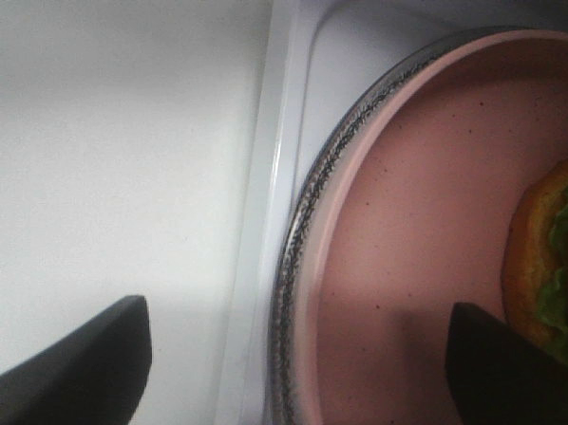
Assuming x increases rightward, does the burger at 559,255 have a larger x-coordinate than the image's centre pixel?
Yes.
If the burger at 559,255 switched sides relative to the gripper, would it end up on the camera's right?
No.
